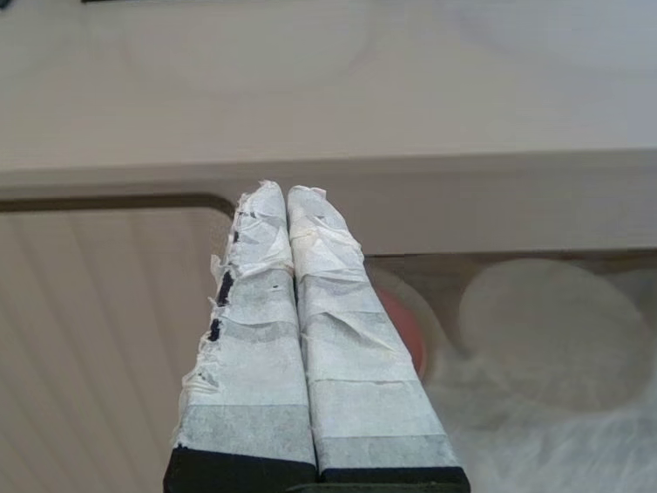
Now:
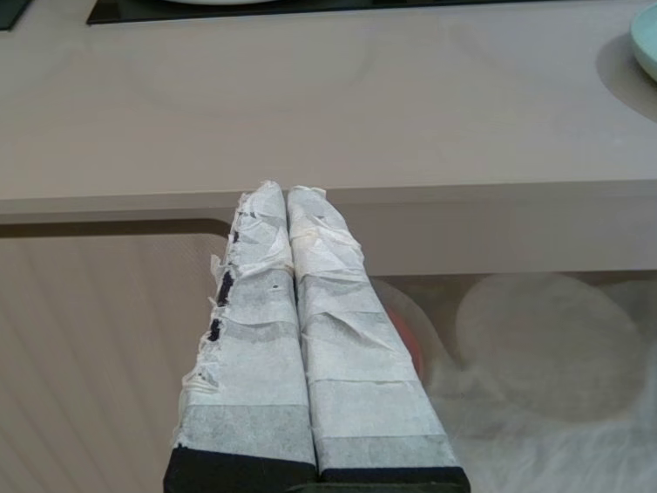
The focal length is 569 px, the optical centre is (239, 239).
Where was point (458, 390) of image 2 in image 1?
[462, 380]
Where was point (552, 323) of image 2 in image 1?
[558, 312]
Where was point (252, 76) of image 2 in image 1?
[251, 51]
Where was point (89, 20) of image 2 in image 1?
out of view
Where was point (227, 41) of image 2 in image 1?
[226, 18]
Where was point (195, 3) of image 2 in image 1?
out of view
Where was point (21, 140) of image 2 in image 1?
[13, 115]
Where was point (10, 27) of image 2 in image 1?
[4, 5]
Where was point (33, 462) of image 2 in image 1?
[29, 453]
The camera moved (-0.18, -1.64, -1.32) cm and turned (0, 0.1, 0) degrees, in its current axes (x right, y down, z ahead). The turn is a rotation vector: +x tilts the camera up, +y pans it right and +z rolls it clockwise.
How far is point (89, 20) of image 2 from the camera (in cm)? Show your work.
Match in image 1: out of view, so can't triangulate
Depth by eye ~ 58.3 cm
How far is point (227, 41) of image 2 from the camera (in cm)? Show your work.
Match in image 1: (226, 18)
Lens distortion: small
Corrected for the turn = (226, 18) rotated by (0, -0.1, 0) degrees = (225, 18)
Disparity in y = 18 - 41 = -23 px
Pixels from centre = 18 - 239 = -221 px
Depth = (focal length * move down - pixels from centre * move ahead) / disparity = (569 * (-1.64) - (-221) * (-1.32)) / (-23) = (-933.16 - 291.72) / (-23) = -1224.88 / (-23) = 53.3 cm
